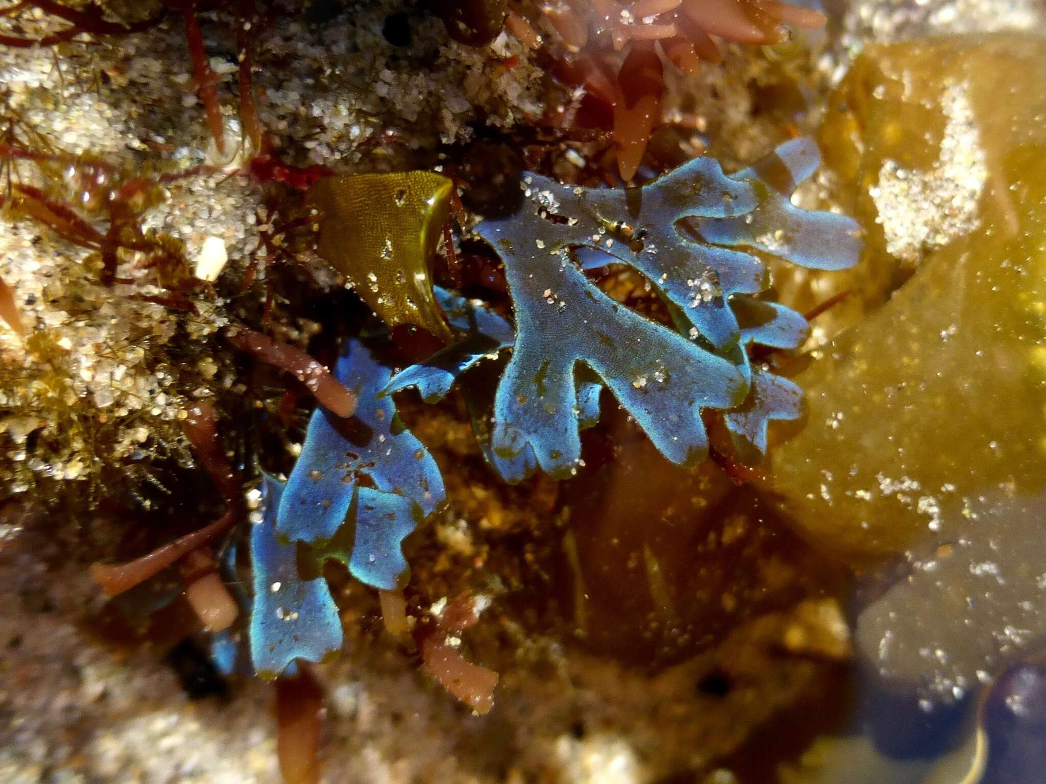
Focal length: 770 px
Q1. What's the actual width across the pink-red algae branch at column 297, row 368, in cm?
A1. 0.2 cm

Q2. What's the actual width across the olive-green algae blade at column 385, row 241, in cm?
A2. 0.9 cm

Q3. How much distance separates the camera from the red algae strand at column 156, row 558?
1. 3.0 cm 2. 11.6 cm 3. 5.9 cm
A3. 3

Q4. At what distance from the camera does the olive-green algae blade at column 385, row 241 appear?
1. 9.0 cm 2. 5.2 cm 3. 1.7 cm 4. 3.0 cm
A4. 2

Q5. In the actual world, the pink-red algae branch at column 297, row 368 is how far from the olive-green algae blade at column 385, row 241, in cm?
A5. 1.2 cm

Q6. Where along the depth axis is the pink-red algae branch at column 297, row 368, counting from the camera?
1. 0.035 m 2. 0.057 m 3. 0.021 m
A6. 2

